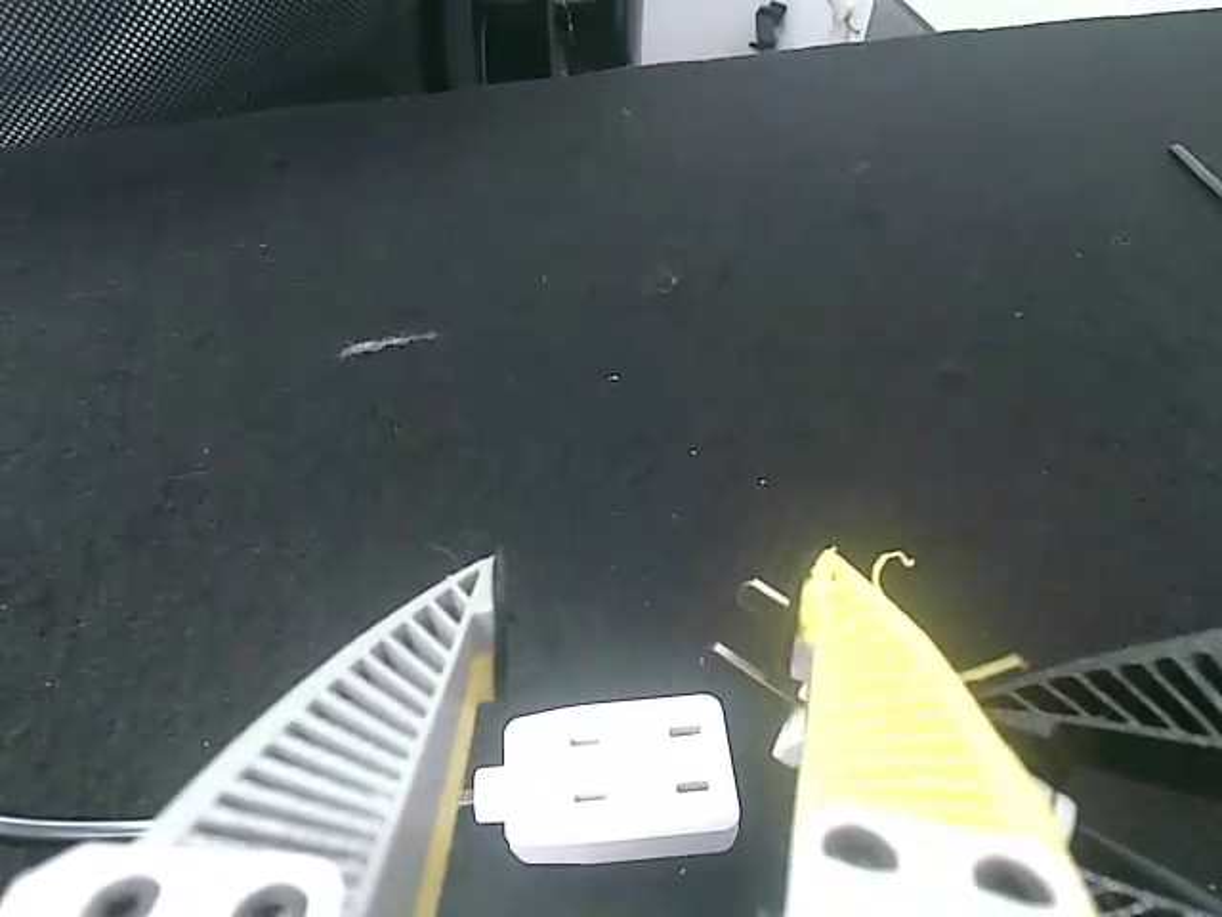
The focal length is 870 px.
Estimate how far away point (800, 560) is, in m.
0.25
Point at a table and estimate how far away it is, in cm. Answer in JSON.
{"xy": [575, 251], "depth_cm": 35.4}
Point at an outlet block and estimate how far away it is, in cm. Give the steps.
Position in the image: (611, 780)
Opposite edges: (473, 794), (733, 771)
Size in the image = √((733 − 473)² + (794 − 771)²) = 261 px
True size ≈ 5.6 cm
Depth = focal length × true size ÷ size in the image = 870 × 5.6 ÷ 261 = 18.7 cm
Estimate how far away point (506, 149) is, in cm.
40.9
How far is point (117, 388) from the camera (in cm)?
30.0
